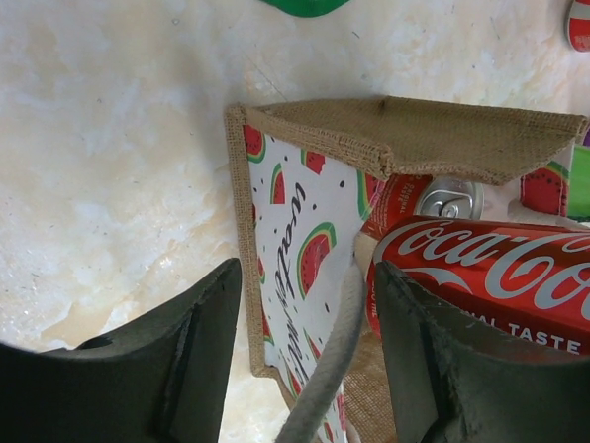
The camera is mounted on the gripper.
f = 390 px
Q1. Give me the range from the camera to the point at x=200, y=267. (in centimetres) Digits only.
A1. 28.3

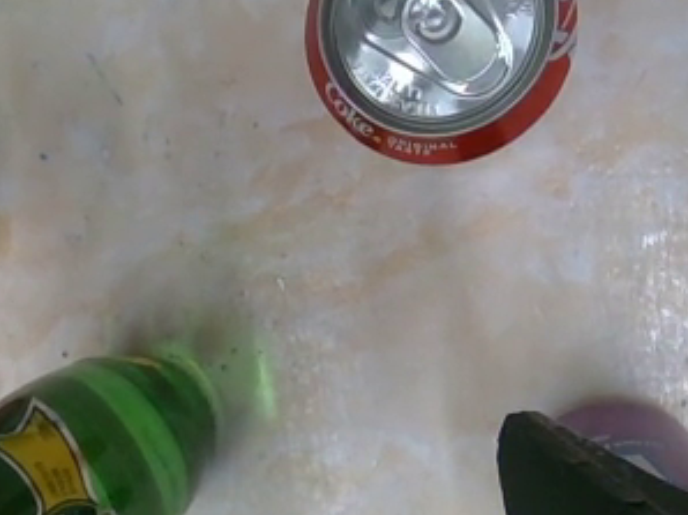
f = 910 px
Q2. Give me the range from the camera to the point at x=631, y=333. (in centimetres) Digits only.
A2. 32.1

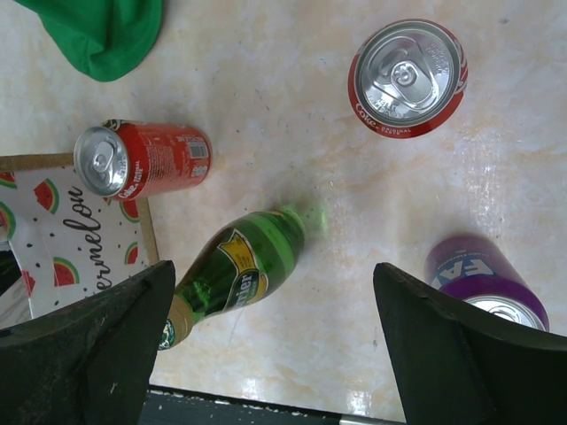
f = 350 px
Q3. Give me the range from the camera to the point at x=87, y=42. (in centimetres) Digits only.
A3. 37.0

